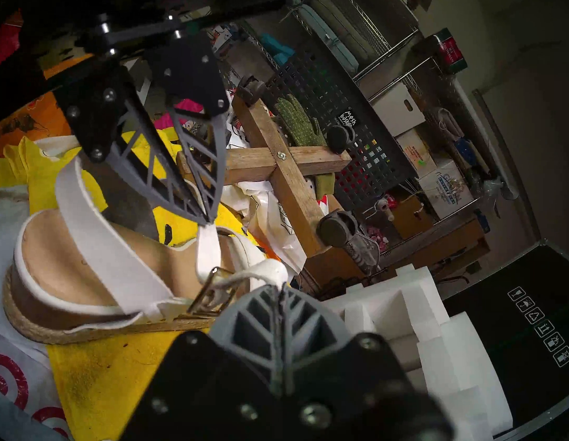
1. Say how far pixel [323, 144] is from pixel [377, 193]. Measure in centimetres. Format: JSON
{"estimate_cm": 28.5}
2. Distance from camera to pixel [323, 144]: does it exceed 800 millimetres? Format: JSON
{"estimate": false}
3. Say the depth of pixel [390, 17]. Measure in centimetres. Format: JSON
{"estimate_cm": 172.2}
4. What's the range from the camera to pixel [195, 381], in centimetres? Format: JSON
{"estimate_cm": 5.1}
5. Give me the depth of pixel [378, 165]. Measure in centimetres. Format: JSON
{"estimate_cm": 72.0}
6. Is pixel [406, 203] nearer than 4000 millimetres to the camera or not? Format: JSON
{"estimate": true}
